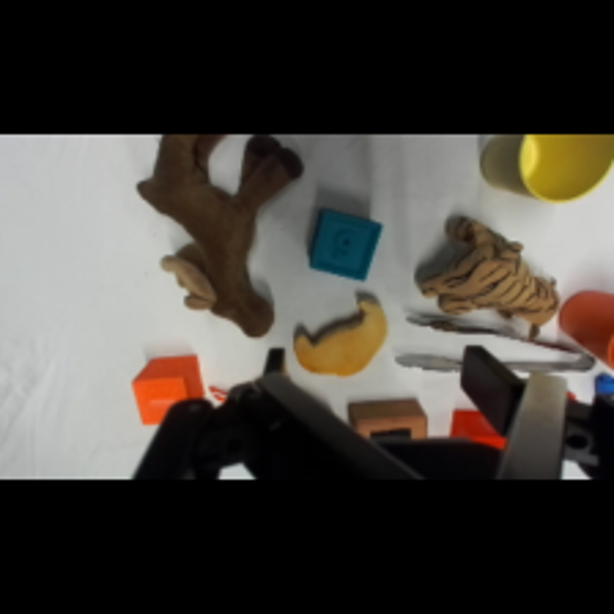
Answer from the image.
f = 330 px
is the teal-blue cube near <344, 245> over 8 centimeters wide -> Nope
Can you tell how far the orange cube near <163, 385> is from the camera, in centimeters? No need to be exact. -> 35 centimeters
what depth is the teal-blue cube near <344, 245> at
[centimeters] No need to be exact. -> 31 centimeters
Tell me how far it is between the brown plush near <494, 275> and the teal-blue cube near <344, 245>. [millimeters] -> 141 millimeters
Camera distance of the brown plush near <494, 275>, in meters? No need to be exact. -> 0.30 meters
